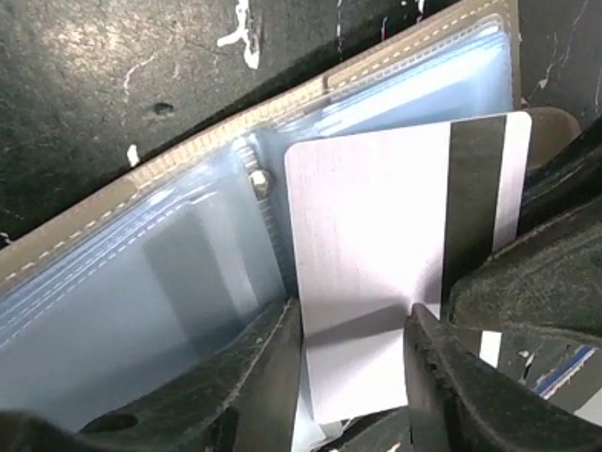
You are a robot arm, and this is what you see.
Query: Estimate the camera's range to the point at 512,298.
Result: 13.1 centimeters
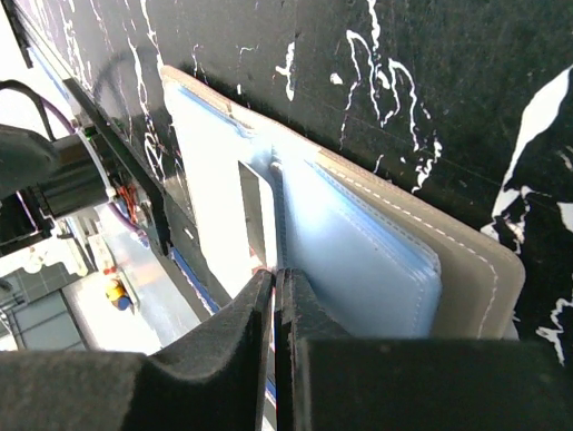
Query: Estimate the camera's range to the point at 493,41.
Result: 6.9 centimeters
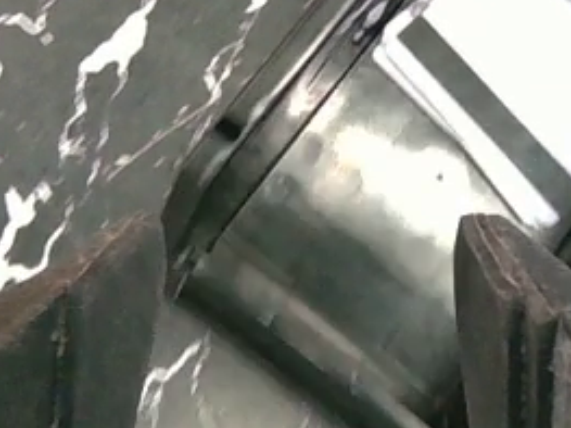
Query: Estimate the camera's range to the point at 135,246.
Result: 13.1 centimeters
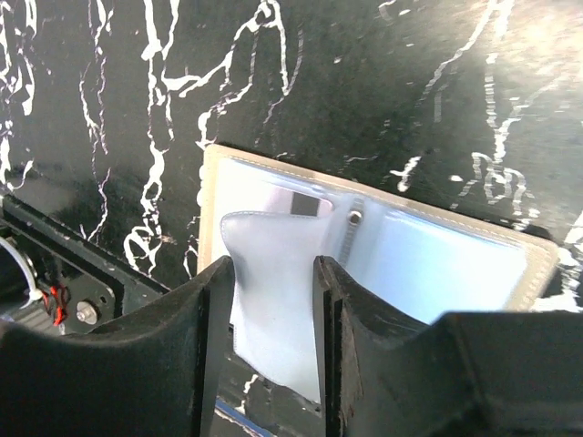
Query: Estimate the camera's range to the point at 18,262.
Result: 26.1 centimeters
